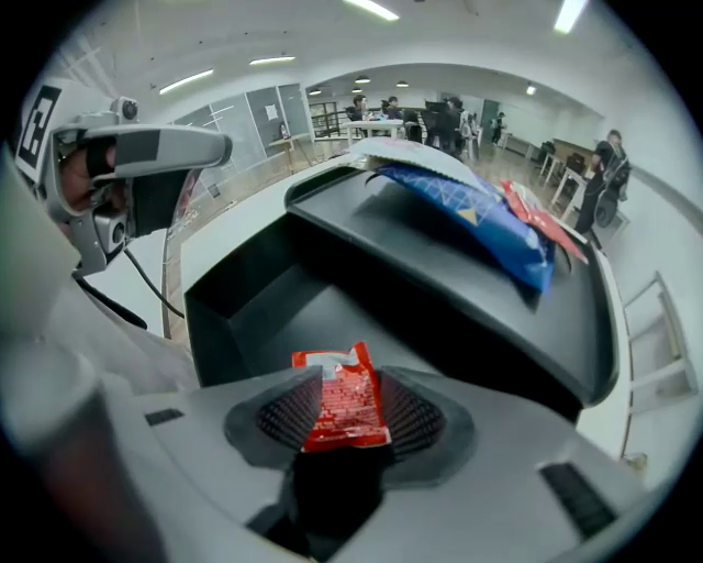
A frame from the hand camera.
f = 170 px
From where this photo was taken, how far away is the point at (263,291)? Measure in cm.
Roughly 15.4 cm.
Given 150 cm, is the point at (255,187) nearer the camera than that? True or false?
false
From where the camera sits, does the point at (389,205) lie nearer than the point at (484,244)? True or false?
false
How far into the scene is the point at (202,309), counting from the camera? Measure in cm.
It's about 11.3 cm away.
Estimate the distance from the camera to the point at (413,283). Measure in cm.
Somewhere near 7.7 cm.
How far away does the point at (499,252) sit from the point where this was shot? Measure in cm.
About 6.3 cm.
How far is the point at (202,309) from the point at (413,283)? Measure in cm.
I get 16.4 cm.
